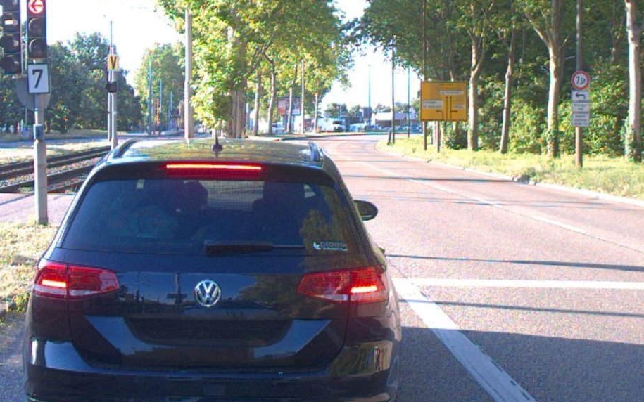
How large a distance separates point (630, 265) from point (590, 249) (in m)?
1.72

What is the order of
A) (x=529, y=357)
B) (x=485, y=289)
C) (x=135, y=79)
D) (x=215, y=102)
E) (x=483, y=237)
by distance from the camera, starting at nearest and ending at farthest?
(x=529, y=357)
(x=485, y=289)
(x=483, y=237)
(x=135, y=79)
(x=215, y=102)

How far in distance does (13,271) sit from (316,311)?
6.81 m

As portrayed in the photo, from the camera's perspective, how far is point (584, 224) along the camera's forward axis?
19849mm

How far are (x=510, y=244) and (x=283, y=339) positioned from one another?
1151cm

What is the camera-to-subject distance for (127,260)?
187 inches

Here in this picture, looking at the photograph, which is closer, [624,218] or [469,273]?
[469,273]

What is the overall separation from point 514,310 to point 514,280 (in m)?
2.09

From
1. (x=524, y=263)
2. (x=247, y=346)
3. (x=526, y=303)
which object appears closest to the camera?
(x=247, y=346)

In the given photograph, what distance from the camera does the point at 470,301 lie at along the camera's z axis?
34.3 feet

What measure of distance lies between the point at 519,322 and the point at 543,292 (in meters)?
1.84

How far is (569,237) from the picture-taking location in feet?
56.2

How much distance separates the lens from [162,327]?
478 cm

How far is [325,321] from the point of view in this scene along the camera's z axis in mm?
4841

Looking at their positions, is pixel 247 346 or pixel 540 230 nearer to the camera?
pixel 247 346

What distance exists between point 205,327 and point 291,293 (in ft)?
1.24

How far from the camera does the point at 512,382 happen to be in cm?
728

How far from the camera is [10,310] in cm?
885

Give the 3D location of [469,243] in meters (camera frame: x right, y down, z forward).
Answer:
(2.03, 0.56, 15.85)

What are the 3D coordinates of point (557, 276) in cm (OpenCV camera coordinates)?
(255, 77, 1257)

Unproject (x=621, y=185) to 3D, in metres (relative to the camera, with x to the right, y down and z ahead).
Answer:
(7.67, -0.40, 29.65)

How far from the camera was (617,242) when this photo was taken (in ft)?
54.3
